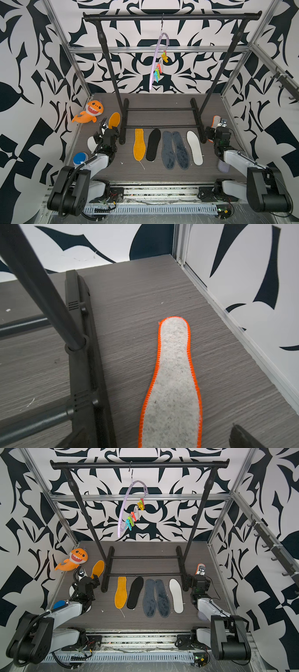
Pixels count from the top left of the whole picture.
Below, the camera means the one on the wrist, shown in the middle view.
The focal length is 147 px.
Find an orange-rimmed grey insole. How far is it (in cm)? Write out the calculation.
Location: (170, 397)
Endpoints: (146, 396), (201, 399)
Apparent span = sqrt((201 - 146)^2 + (399 - 396)^2) = 55 px
True span ≈ 7.2 cm
Distance from the camera = focal length * true span / apparent span = 147 * 7.2 / 55 = 19.2 cm
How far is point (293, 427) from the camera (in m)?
0.18
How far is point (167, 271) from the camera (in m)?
0.37
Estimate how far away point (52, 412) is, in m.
0.16
